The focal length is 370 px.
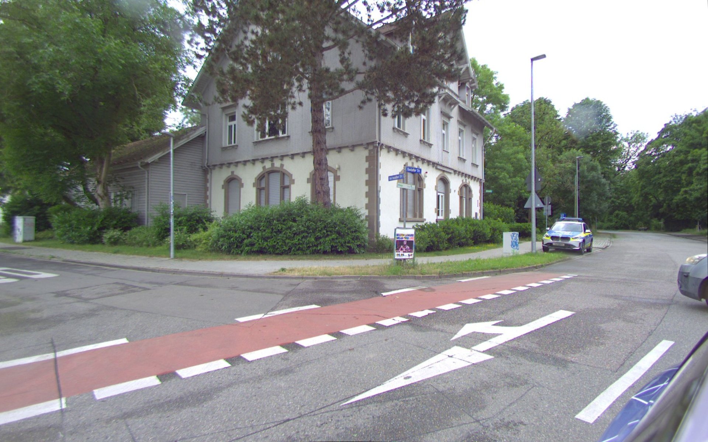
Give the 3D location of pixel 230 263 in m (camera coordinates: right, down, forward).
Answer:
(-3.93, 1.48, 12.14)

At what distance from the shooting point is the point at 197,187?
2356 centimetres

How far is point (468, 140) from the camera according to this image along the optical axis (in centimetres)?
2635

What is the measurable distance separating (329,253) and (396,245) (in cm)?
388

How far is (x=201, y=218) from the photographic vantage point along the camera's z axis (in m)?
17.7

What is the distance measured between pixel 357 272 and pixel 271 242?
4603 mm

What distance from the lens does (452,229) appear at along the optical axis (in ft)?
57.5

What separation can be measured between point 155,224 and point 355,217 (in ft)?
30.9

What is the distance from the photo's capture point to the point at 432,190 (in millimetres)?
21420

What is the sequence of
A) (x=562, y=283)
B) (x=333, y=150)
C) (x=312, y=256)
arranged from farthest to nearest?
(x=333, y=150) → (x=312, y=256) → (x=562, y=283)

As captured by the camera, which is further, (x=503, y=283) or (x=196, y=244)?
(x=196, y=244)

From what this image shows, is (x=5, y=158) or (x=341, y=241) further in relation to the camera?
(x=5, y=158)

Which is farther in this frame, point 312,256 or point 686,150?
point 686,150

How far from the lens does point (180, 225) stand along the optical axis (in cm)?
1714

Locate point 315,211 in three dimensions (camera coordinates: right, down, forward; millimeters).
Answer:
(-1248, -173, 13504)

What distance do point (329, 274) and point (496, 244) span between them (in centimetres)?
1379

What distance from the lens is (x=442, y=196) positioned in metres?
23.7

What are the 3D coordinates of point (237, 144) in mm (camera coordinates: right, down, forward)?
(-6606, -4134, 21645)

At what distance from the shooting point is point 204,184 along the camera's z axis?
78.4 ft

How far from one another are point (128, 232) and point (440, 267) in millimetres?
15636

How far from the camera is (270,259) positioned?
1282 cm

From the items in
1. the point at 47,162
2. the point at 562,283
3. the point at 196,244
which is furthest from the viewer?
the point at 47,162

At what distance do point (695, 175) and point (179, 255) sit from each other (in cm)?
5517
